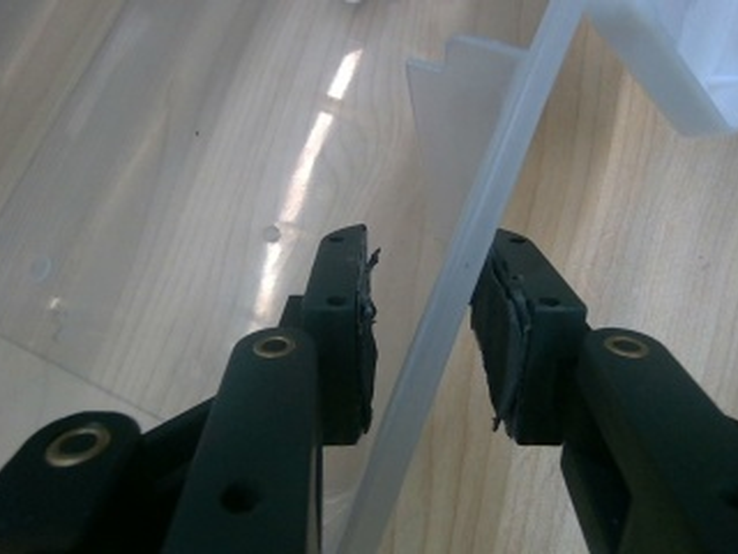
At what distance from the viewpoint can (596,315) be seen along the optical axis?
156 millimetres

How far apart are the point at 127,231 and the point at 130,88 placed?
0.060 m

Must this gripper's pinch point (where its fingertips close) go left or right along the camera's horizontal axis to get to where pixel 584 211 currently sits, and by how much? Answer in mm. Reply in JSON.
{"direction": "right", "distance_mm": 58}

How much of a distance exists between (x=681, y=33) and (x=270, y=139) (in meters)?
0.133

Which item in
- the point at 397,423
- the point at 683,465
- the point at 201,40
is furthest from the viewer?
the point at 201,40

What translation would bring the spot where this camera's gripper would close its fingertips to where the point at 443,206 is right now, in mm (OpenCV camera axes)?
(12, -26, 60)

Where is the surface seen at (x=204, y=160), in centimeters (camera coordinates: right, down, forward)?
(-6.2, -4.4, 19.0)

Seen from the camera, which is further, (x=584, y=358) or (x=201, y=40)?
(x=201, y=40)

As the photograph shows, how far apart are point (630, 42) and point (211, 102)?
15.3 cm

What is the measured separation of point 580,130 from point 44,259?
0.658ft

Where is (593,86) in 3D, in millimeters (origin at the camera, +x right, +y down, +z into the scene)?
(79, -67, 173)

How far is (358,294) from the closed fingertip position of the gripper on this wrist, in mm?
34

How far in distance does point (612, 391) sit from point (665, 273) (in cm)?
11.6

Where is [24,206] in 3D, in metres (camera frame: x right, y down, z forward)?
(-0.134, -0.027, 0.198)

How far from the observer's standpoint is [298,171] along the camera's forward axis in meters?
0.183

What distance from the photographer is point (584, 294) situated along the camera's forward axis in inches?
6.22

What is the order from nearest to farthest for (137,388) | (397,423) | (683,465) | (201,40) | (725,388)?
(683,465), (397,423), (725,388), (137,388), (201,40)

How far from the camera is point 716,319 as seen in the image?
0.491 ft

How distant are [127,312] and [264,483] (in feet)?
0.492

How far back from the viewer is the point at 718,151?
0.528 ft

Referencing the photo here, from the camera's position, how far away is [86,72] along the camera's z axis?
0.208m

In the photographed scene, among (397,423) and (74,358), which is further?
(74,358)

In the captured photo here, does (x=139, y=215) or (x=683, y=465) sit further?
(x=139, y=215)

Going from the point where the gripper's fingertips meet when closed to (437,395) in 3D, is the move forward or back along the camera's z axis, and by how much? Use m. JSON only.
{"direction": "forward", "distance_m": 0.047}

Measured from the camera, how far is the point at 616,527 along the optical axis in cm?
5.9

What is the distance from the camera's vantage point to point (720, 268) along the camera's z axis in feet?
0.501

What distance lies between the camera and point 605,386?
0.202 feet
